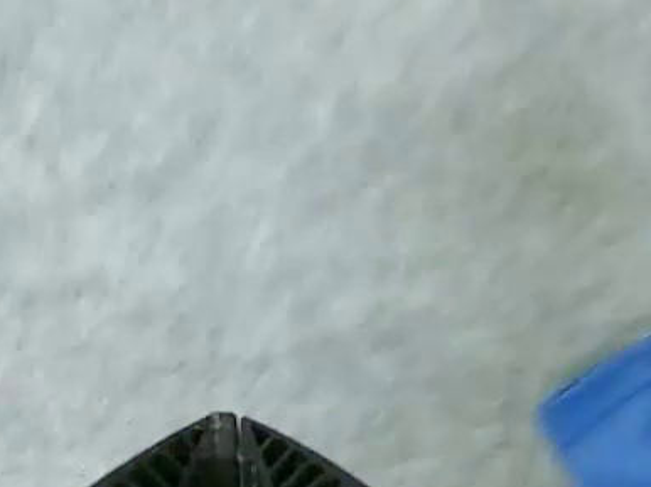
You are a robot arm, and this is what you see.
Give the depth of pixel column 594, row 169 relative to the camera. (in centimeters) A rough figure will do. 30 centimeters
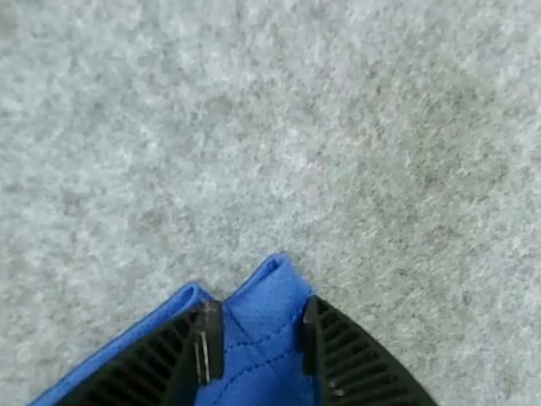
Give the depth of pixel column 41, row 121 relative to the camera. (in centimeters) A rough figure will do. 10 centimeters
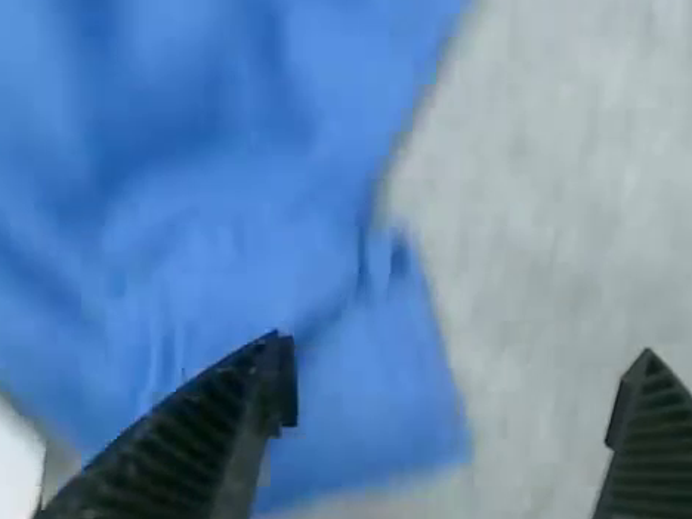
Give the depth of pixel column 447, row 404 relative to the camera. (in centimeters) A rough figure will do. 25 centimeters
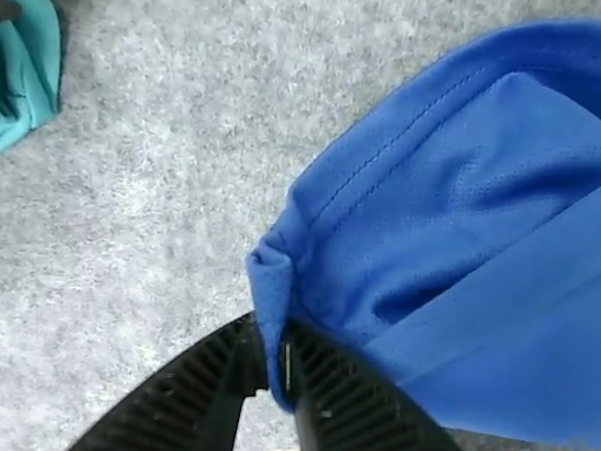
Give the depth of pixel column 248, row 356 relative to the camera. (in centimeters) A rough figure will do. 12 centimeters
